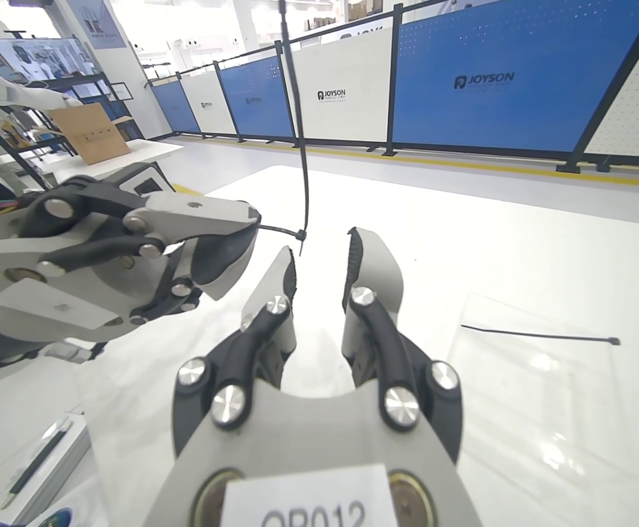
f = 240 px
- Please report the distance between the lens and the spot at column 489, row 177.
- 1.683 metres.
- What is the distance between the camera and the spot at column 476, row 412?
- 0.178 metres.
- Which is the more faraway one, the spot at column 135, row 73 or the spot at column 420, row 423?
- The spot at column 135, row 73.
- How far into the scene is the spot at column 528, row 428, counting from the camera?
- 0.167 metres.
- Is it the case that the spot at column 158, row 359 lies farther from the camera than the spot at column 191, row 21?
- No.
